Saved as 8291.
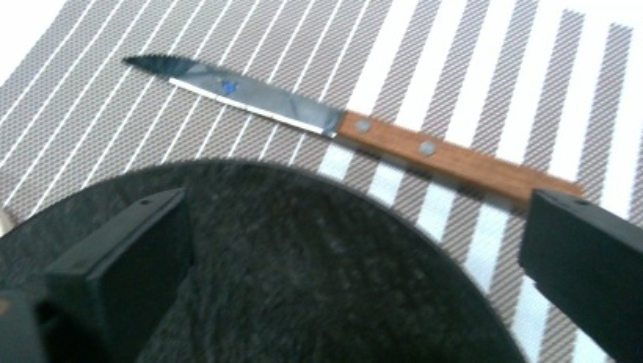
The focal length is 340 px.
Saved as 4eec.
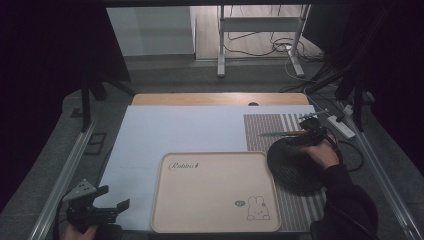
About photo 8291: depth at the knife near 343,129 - 14 centimeters.
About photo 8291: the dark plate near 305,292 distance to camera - 12 centimeters.
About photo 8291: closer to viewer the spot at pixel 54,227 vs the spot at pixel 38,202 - The spot at pixel 54,227.
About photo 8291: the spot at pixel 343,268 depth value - 12 centimeters.
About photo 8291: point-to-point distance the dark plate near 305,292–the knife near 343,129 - 6 centimeters.
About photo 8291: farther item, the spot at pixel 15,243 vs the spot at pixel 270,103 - The spot at pixel 270,103.
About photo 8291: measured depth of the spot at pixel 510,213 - 14 centimeters.
